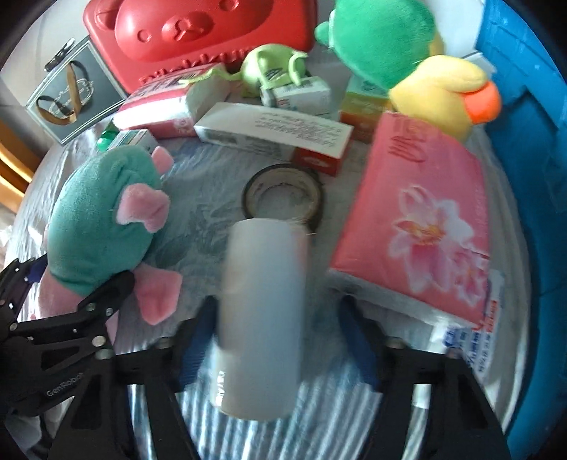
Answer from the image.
In the camera's frame, with x right, y down, z forward, what is the (x, y, z) position of the white cup in millimeters?
(-7, 27, 94)

What would the coordinates of the pink tissue pack be in the camera's reference frame (x right, y down, z forward), in millimeters?
(59, -9, 79)

In the camera's frame, with x right, y down, z forward, what is the (x, y, z) position of the tape roll in millimeters?
(3, -30, 153)

